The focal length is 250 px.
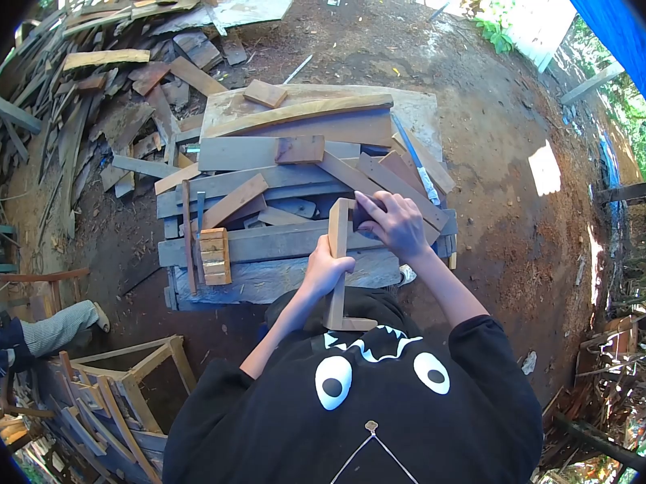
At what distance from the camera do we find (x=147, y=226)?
1330 mm

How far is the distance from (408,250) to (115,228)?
1917 mm

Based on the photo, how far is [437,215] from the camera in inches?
26.77

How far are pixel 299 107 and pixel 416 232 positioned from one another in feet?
1.844

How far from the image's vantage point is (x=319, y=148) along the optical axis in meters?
0.651

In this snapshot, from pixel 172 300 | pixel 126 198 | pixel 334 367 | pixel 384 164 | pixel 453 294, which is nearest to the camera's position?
pixel 334 367

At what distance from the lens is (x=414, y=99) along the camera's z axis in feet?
2.516

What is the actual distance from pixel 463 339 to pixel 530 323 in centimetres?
198.9

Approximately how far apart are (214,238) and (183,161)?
1.444 feet

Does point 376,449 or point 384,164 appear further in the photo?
point 384,164

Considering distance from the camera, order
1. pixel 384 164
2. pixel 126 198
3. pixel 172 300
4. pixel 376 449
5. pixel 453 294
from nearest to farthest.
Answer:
pixel 376 449 → pixel 453 294 → pixel 384 164 → pixel 172 300 → pixel 126 198

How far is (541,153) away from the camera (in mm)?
1571

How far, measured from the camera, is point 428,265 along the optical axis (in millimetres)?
370

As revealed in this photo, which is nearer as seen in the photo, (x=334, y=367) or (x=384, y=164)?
(x=334, y=367)

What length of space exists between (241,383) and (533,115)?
3014 millimetres

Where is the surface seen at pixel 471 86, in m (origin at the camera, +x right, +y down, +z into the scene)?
(1.254, -1.351, 1.528)

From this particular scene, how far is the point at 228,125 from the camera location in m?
0.701

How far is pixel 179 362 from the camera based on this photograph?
1.104 metres

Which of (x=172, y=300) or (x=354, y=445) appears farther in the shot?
(x=172, y=300)

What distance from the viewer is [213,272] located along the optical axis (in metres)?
0.616

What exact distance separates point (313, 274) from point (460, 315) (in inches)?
10.02

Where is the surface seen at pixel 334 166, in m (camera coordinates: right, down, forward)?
(0.031, -0.211, 0.673)

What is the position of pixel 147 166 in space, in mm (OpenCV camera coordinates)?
(-638, -277, 706)
